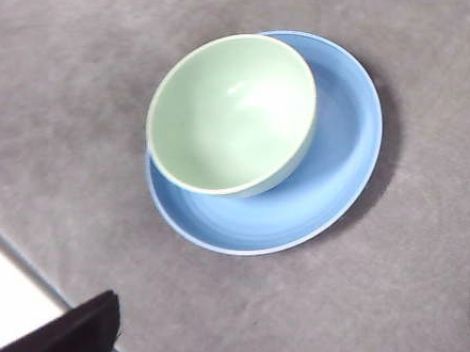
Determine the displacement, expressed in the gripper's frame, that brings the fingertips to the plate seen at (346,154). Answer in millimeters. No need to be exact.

41 right, 40 down, 261 forward

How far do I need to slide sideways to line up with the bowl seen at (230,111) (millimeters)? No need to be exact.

56 left

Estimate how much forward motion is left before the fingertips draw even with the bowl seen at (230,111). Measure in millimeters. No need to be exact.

310

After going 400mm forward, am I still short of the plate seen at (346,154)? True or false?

false

